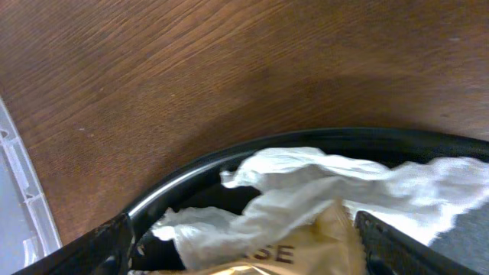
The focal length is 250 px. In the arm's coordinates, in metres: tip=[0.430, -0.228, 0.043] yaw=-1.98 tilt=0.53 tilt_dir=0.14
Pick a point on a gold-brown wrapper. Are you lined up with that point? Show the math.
Gold-brown wrapper: pixel (319, 249)
Going straight down, the gripper lands at: (253, 213)
Error right in the picture ≈ 0.029 m
Error up in the picture ≈ -0.006 m
Picture right, in the arm's axes = (cos(yaw), sin(yaw)) = (cos(-1.98), sin(-1.98)) = (-0.398, -0.917)
Picture up, in the arm's axes = (-sin(yaw), cos(yaw)) = (0.917, -0.398)
Move = error right × picture right + error up × picture up = 0.029 × (-0.398, -0.917) + (-0.006) × (0.917, -0.398) = (-0.017, -0.024) m
New position = tip + move = (0.430, -0.228) + (-0.017, -0.024) = (0.413, -0.252) m
Distance to move = √((-0.017)² + (-0.024)²) = 0.029 m
Lined up (within 0.02 m)? 0.029 ≥ 0.02, so no
